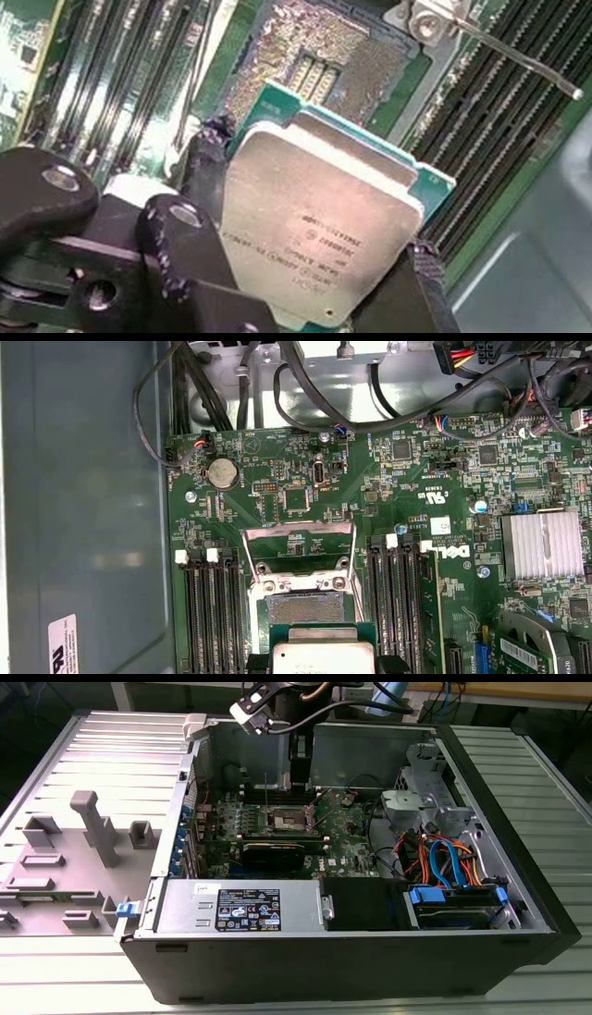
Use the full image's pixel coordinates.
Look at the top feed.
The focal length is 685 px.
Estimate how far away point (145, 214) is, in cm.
11.2
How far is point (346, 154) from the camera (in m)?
0.142
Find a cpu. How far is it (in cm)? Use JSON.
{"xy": [332, 199], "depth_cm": 14.1}
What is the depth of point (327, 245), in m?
0.147
